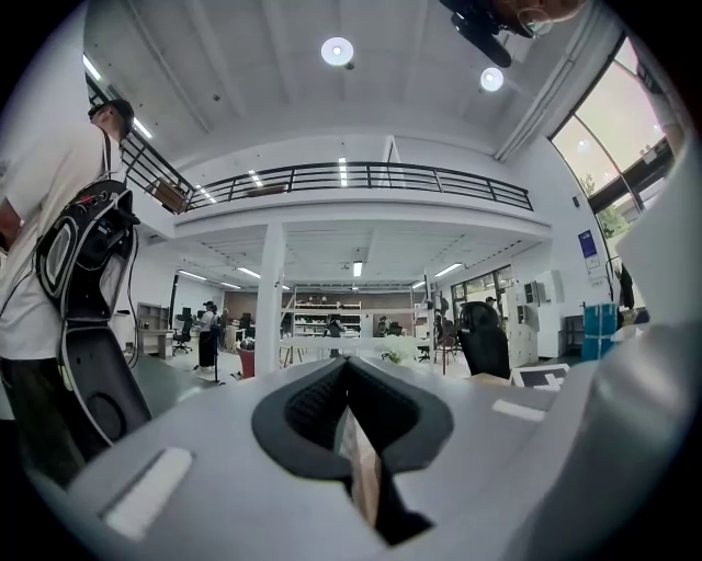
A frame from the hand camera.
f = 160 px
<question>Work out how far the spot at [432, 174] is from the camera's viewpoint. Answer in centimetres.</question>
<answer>265.3 centimetres.</answer>
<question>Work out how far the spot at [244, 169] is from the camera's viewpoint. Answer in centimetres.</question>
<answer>491.1 centimetres.</answer>
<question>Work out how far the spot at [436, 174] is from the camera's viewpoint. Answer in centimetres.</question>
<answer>255.8 centimetres.</answer>
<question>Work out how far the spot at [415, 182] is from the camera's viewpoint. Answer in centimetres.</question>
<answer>258.5 centimetres.</answer>
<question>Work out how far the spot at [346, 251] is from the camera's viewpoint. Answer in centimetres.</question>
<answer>392.8 centimetres.</answer>
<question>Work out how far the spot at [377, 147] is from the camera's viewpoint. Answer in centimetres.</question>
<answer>448.5 centimetres.</answer>
